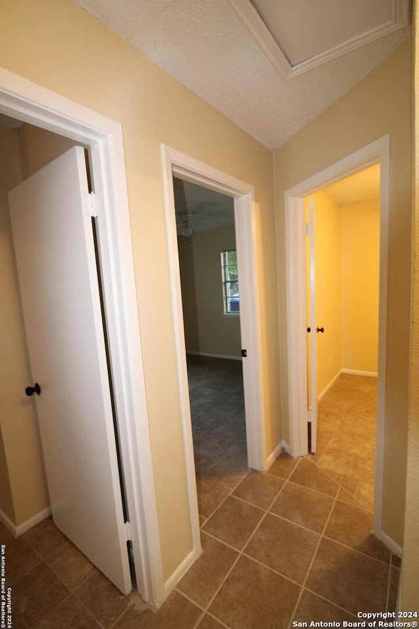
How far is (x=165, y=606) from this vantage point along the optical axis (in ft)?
3.88

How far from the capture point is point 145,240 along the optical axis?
3.67 ft

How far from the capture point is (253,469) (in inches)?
81.5

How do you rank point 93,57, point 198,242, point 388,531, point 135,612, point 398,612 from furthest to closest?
point 198,242, point 388,531, point 135,612, point 93,57, point 398,612

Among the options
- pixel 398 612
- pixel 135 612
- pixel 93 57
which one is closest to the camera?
pixel 398 612

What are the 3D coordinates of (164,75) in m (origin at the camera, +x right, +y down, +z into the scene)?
(-0.21, -1.10, 1.18)

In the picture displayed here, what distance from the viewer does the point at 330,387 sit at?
11.7ft

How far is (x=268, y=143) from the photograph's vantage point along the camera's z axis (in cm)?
187

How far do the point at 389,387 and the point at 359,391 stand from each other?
239 cm

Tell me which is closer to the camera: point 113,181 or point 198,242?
point 113,181

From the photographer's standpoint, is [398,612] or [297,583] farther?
[297,583]

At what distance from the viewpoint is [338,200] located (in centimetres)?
360

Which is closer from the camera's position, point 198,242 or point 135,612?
point 135,612

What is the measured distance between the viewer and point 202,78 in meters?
1.25

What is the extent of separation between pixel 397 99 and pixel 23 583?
2971 mm

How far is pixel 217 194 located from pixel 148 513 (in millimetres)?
3211

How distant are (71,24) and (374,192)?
3639 mm

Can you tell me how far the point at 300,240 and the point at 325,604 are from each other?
6.64ft

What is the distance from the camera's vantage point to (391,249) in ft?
4.12

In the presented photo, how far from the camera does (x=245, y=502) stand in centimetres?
175

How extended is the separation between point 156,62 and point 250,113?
63cm

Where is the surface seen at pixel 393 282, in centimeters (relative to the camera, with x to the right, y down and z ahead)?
(90, -16, 126)

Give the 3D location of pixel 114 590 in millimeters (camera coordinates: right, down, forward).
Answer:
(-467, 1354, 1262)
